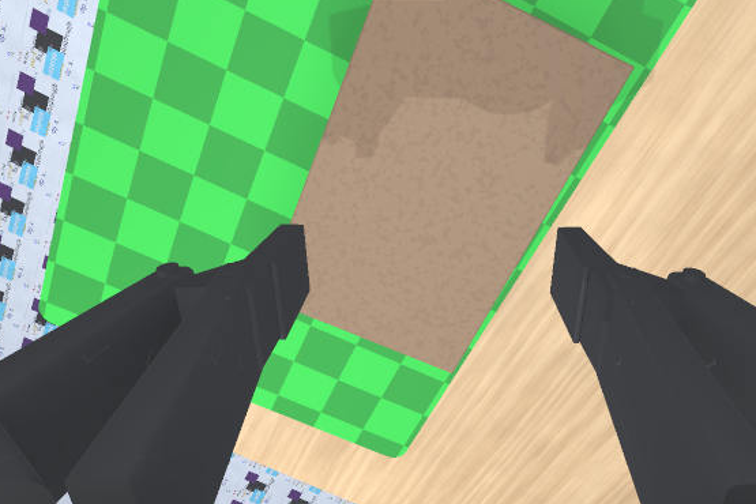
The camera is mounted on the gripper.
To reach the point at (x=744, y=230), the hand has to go right.
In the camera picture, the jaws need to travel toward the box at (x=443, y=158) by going up.
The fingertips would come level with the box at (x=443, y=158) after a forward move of 8cm.
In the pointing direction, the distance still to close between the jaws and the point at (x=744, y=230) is 11cm.
